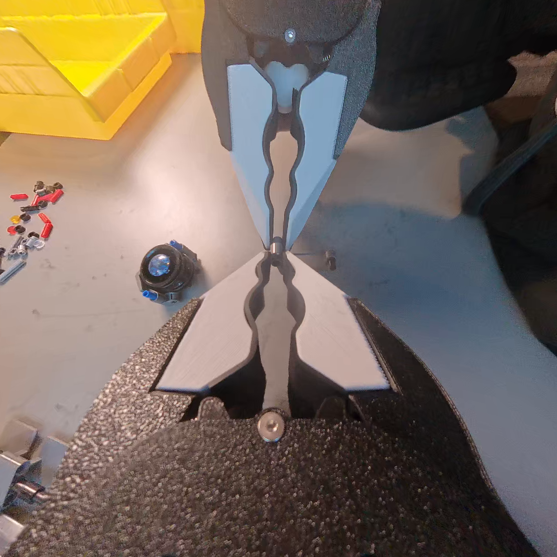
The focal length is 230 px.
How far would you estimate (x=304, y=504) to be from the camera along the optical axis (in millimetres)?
41

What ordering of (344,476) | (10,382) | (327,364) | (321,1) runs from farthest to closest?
1. (10,382)
2. (321,1)
3. (327,364)
4. (344,476)

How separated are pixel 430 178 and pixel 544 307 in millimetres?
134

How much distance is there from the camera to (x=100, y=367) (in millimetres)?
167

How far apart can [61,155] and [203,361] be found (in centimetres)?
36.3

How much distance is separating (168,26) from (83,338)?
1.354 feet

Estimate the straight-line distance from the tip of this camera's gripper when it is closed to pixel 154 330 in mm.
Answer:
110

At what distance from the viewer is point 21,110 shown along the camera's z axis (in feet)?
0.880

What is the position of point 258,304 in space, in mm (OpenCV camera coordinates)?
(-9, 12, 107)

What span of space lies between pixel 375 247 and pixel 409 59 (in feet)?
0.680

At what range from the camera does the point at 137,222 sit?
0.225 metres

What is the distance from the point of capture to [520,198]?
0.169 metres

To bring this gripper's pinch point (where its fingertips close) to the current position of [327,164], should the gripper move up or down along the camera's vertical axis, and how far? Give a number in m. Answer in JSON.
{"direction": "up", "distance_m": 0.054}

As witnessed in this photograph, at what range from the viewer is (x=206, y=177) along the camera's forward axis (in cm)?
24.5

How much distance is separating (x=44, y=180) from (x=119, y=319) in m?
0.216

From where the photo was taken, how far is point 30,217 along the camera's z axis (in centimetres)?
23.9

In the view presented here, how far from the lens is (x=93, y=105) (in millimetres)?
243

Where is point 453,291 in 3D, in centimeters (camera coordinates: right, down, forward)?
(12.7, 1.0, 17.0)

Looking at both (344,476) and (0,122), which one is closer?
(344,476)

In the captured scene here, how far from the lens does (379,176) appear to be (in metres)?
0.226

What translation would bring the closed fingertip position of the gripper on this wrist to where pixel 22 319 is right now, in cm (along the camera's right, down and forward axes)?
(-20.8, 4.7, 3.7)

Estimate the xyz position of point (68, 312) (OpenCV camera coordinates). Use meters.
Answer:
(-0.170, 0.027, 0.189)

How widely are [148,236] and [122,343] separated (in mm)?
97

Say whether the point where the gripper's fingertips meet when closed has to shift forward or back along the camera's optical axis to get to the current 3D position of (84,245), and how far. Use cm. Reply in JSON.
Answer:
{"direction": "forward", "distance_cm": 6.5}

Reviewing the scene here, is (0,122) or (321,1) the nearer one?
(321,1)

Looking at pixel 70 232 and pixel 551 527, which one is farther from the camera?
pixel 70 232

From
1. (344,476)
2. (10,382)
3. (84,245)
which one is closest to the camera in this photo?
(344,476)
